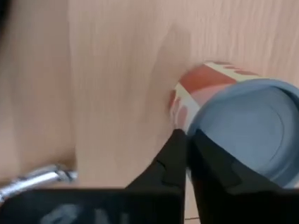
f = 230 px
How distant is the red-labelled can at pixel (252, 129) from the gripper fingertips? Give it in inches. roughly 1.2 inches
